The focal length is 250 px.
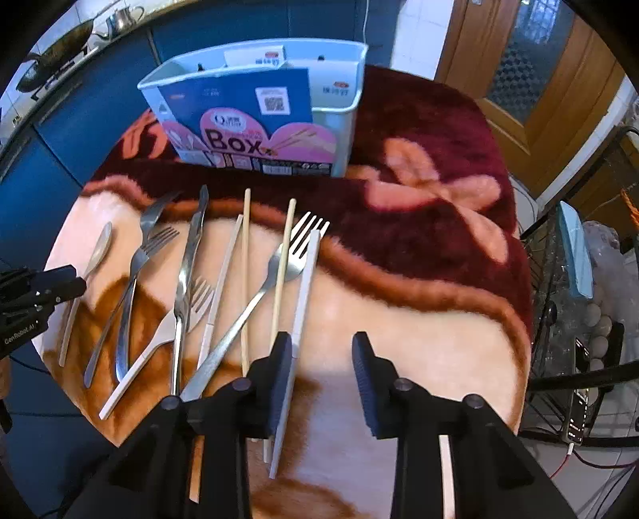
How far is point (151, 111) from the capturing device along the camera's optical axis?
275 millimetres

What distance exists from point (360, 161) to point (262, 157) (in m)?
0.102

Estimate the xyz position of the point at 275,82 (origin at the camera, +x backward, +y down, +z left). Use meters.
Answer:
(-0.110, -0.116, 0.026)

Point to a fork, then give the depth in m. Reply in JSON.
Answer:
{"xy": [272, 270], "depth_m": 0.170}

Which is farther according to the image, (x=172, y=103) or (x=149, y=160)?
(x=149, y=160)

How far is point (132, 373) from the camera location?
0.137 metres

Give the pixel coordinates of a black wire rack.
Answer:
[579,319]

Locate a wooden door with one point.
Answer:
[539, 72]

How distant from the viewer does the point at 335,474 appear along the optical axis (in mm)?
121

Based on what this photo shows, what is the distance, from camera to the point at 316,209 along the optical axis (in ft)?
0.618

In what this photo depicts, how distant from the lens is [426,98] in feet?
0.885

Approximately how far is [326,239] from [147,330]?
15.8cm

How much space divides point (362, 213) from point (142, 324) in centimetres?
19.8

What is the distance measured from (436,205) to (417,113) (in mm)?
165

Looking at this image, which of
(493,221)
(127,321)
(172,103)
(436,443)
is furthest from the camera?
(493,221)

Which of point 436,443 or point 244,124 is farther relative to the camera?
point 244,124

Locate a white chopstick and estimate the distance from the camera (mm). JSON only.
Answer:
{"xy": [304, 296], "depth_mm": 161}

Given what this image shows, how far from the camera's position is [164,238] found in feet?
0.573

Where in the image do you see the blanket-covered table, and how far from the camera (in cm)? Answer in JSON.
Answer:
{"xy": [419, 319], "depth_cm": 15.8}

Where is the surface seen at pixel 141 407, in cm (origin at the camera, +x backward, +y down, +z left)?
(-13.2, 10.1, 13.8)

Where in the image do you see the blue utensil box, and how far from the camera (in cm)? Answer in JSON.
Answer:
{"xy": [256, 120], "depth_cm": 14.3}

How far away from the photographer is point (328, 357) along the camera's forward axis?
5.90 inches

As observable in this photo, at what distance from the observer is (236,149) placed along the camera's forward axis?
0.179 meters
